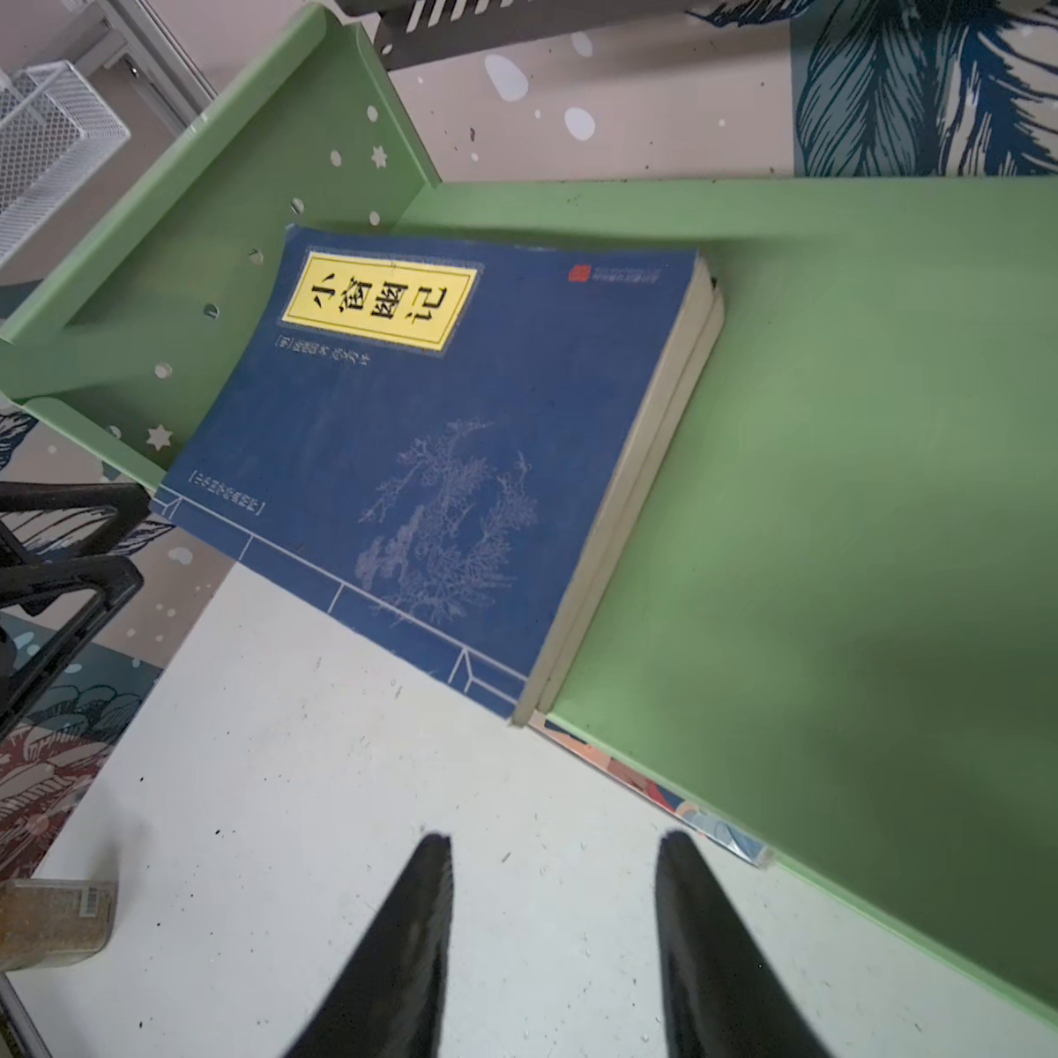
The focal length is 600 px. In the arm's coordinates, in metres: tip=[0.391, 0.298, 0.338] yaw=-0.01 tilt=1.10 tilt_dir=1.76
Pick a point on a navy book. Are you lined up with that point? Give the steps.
Navy book: pixel (434, 459)
Where the gripper would land if lowered straight down: (628, 883)
Gap right in the picture ≈ -0.043 m
Gap up in the picture ≈ 0.105 m
Picture right, in the arm's axes = (cos(yaw), sin(yaw)) = (cos(-0.01), sin(-0.01)) = (1.000, -0.010)
Picture up, in the arm's axes = (-sin(yaw), cos(yaw)) = (0.010, 1.000)
Move = gap right · picture right + gap up · picture up = -0.043 · (1.000, -0.010) + 0.105 · (0.010, 1.000) = (-0.042, 0.105) m
Goal = tip + move = (0.391, 0.298) + (-0.042, 0.105) = (0.349, 0.403) m
Length of the move = √((-0.042)² + 0.105²) = 0.113 m
Lined up (within 0.02 m)? 0.113 ≥ 0.02, so no
